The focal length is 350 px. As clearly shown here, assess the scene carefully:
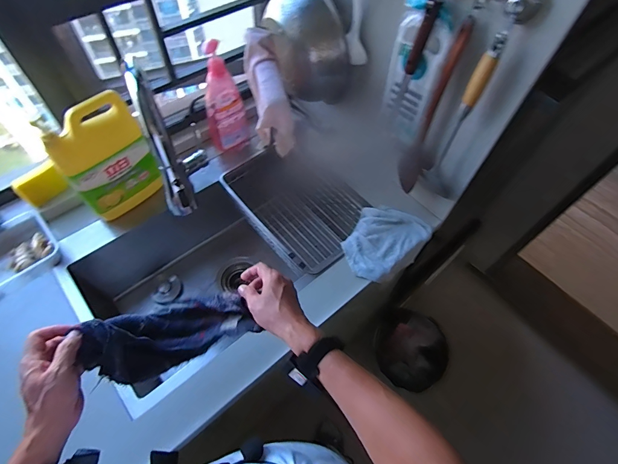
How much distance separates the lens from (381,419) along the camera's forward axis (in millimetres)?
404

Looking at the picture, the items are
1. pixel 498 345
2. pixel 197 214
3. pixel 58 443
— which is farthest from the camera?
pixel 498 345

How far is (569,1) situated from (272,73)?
500 mm

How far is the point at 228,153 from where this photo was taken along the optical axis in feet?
3.22

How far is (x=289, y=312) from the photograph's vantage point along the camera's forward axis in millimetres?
506

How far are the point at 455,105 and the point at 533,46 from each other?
0.528 ft

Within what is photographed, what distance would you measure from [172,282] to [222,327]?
0.43m

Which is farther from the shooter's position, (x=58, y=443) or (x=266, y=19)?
(x=266, y=19)

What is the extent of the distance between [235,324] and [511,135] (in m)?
1.15

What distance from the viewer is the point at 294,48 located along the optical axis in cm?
79.4

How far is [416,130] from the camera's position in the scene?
0.77 metres

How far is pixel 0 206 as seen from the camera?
795mm

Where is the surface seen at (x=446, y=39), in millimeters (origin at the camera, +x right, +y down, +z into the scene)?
(234, -327, 600)

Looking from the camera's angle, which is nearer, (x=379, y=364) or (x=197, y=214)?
(x=197, y=214)

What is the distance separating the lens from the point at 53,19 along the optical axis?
64.0cm

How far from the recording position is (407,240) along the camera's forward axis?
0.84m

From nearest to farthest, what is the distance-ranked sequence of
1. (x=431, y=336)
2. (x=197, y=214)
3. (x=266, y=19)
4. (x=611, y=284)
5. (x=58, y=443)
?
(x=58, y=443)
(x=266, y=19)
(x=197, y=214)
(x=431, y=336)
(x=611, y=284)

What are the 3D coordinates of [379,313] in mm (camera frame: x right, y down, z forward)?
(276, 319, 1387)

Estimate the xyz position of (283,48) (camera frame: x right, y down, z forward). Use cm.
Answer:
(-5.7, -40.9, 78.8)

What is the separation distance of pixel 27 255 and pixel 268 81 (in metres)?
0.64

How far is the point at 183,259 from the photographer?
102.1 centimetres

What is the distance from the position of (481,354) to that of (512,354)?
5.08 inches
